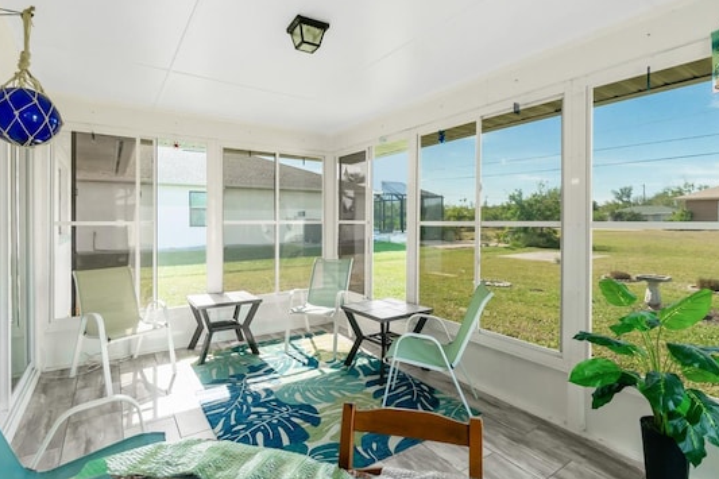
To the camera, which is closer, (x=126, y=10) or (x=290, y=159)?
(x=126, y=10)

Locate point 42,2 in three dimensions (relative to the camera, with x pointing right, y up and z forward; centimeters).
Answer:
(-182, 137, 217)

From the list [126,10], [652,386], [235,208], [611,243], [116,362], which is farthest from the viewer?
[235,208]

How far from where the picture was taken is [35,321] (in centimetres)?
374

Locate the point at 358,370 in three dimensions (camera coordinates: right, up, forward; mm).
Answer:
(-7, -1291, 3765)

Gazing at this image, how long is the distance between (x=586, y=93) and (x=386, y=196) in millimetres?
2496

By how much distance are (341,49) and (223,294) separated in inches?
122

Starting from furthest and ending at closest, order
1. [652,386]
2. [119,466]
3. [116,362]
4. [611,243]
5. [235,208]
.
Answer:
[235,208] > [116,362] > [611,243] > [652,386] > [119,466]

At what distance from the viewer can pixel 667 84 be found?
7.66ft

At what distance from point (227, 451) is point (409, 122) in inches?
148

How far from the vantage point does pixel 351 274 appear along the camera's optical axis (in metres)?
5.10

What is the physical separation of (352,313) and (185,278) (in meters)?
2.16

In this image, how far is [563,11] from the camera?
86.8 inches

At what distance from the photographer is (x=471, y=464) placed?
105cm

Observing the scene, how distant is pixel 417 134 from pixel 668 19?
2.28m

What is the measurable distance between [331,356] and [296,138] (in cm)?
297

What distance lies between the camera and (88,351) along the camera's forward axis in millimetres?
4053

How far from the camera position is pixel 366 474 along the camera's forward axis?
103 centimetres

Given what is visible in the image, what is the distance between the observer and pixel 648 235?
2.71 m

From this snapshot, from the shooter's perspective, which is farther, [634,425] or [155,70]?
[155,70]

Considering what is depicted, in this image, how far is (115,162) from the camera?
165 inches

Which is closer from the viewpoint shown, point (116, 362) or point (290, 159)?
point (116, 362)

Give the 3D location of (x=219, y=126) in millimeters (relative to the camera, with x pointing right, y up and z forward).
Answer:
(-1743, 1420, 4692)
